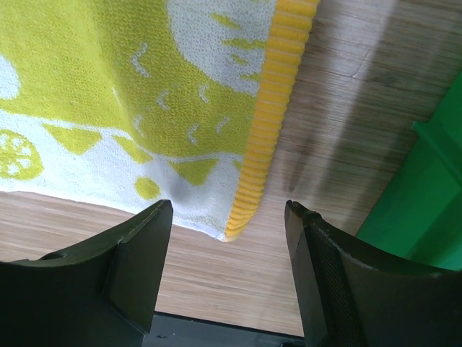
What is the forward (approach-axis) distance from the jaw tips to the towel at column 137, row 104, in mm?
Close to 18 millimeters.
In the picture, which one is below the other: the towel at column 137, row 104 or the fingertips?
The fingertips appear below the towel at column 137, row 104 in the picture.
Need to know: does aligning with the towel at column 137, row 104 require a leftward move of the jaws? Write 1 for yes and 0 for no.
1
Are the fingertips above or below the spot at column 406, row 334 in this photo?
In the photo, the fingertips are above the spot at column 406, row 334.
